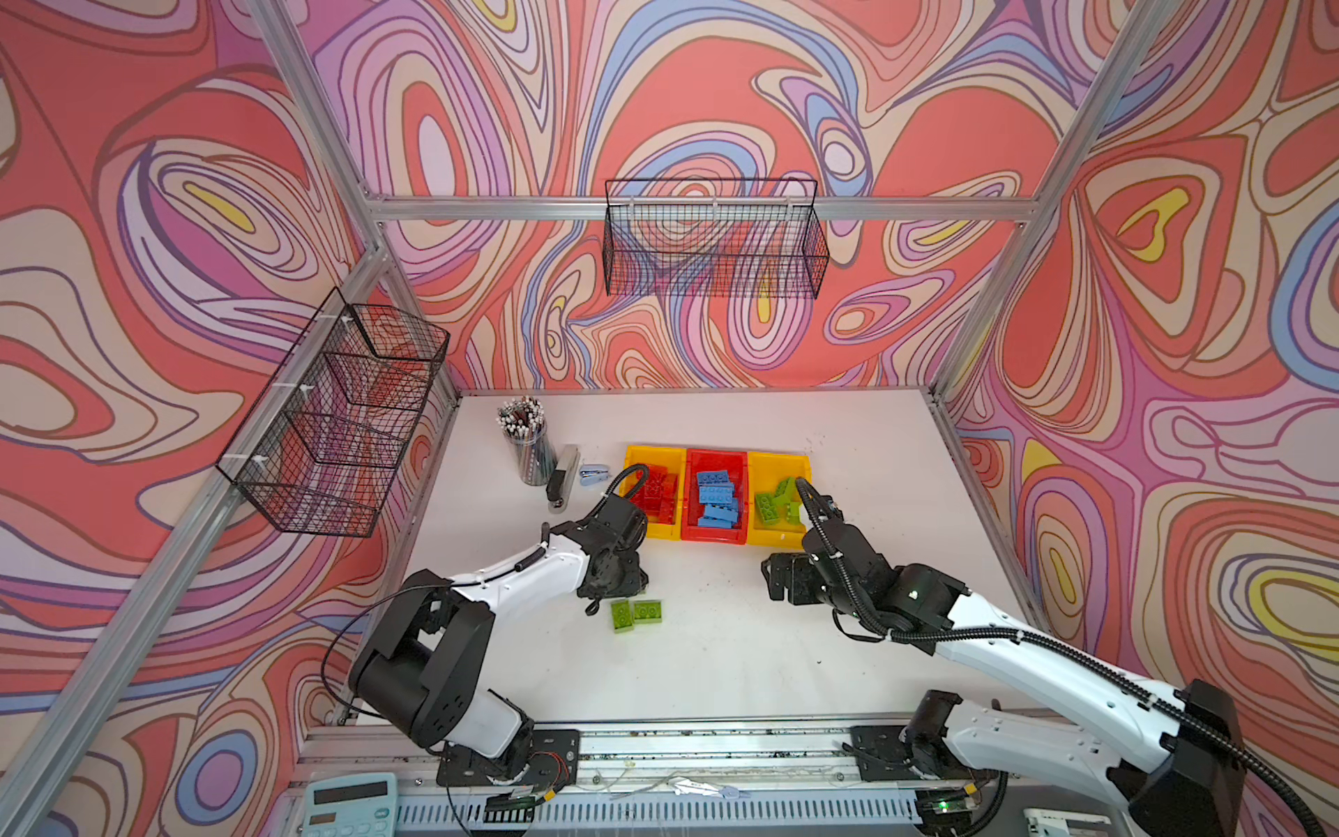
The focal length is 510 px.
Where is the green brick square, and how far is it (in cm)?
(643, 611), 87.6 cm
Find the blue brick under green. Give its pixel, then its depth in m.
(723, 498), 0.998 m
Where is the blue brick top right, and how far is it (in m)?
(711, 484), 1.046 m
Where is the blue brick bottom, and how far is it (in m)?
(719, 515), 0.977 m
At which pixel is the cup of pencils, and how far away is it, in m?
(523, 419), 0.951 m
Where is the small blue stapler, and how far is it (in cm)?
(588, 476), 104.8 cm
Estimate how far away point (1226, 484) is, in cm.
62.1
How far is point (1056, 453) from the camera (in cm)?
90.1
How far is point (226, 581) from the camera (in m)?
0.642
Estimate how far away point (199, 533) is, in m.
0.569
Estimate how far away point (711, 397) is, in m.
1.276
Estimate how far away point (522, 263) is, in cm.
103.7
